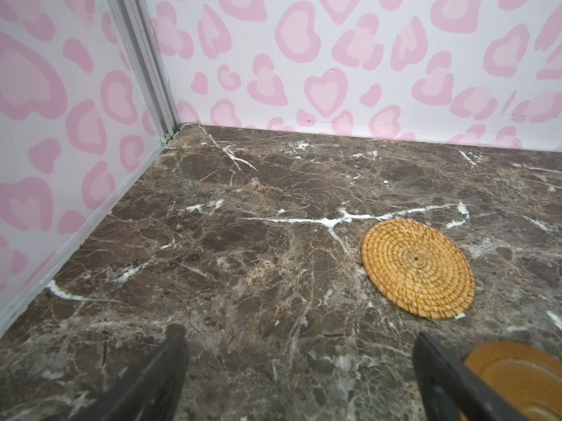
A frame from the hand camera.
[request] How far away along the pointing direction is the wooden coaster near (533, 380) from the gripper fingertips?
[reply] Around 3.6 cm to go.
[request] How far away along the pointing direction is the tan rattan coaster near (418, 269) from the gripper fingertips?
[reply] Around 11.8 cm to go.
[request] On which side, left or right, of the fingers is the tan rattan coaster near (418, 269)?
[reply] My answer: right.
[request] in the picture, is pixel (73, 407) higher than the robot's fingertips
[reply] No.
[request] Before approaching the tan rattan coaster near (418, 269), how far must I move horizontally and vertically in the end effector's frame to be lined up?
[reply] You'd move 11.9 cm to the right and 6.3 cm down.
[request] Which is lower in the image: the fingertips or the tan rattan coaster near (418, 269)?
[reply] The fingertips are lower in the image.
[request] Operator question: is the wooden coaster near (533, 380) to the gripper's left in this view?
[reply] No.
